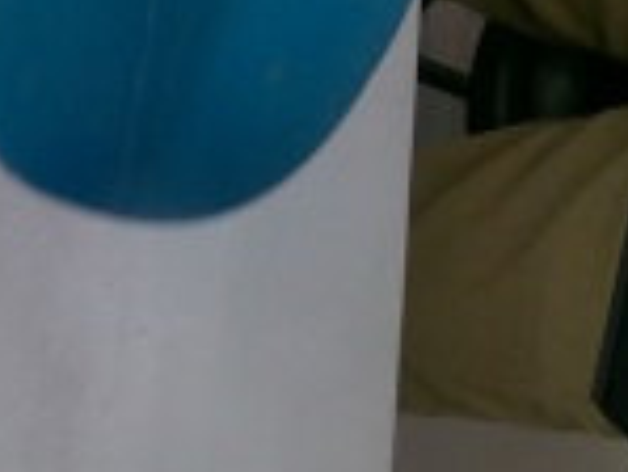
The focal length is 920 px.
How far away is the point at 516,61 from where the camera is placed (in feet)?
1.91

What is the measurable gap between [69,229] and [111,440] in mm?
75

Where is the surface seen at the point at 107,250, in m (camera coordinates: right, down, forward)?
(-0.071, 0.005, 0.308)

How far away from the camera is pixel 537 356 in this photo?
1.563 feet

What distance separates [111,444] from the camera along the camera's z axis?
31.4 centimetres

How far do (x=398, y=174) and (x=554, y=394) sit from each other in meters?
0.20

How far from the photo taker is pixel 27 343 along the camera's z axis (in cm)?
30.4

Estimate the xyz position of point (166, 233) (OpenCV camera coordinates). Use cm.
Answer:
(-5.1, -0.1, 31.1)

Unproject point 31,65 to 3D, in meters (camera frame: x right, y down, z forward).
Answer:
(-0.027, -0.017, 0.085)

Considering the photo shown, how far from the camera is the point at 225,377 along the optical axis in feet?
1.05

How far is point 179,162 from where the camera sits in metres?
0.09

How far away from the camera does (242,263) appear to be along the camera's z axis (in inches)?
12.52

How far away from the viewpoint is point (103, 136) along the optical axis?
0.295ft

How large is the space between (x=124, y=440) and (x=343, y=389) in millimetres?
78

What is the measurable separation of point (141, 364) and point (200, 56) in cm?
24.3

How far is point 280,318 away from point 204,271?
0.03m

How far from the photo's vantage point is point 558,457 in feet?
3.57

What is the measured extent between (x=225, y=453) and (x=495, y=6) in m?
0.30
